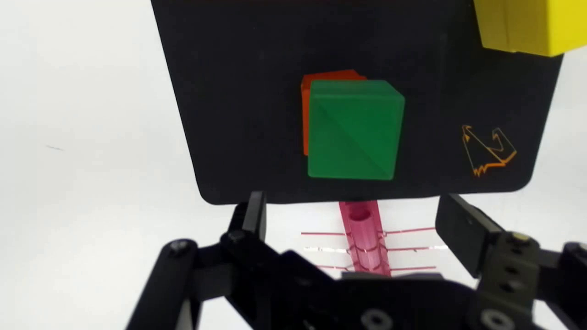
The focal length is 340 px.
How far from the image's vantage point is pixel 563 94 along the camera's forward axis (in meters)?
0.326

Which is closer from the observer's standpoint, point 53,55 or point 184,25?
point 184,25

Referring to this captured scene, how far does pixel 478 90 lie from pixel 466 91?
1.1 centimetres

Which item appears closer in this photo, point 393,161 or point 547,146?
point 393,161

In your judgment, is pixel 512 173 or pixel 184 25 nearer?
pixel 184 25

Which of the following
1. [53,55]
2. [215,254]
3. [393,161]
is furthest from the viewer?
[53,55]

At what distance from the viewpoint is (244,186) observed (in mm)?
398

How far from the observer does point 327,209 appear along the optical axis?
0.407m

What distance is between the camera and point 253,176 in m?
0.391

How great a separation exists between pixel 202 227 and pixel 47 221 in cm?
21.0

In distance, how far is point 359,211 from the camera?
39.7 cm

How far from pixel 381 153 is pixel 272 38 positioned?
0.616 ft

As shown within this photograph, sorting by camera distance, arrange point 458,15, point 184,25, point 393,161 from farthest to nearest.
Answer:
point 184,25 → point 458,15 → point 393,161

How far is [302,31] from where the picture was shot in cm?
31.4

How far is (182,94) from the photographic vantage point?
0.352m

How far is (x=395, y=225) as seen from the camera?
0.411 m

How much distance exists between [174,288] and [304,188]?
0.996 feet

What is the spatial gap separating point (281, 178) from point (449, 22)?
229 millimetres

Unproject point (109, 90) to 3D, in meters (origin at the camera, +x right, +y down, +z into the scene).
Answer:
(-0.197, -0.080, 0.358)

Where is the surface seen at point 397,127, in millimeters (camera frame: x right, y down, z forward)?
(55, -21, 179)

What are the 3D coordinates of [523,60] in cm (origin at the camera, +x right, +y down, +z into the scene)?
(21.4, -9.8, 31.3)

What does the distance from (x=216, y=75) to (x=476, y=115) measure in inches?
10.47

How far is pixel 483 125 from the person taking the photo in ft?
1.126
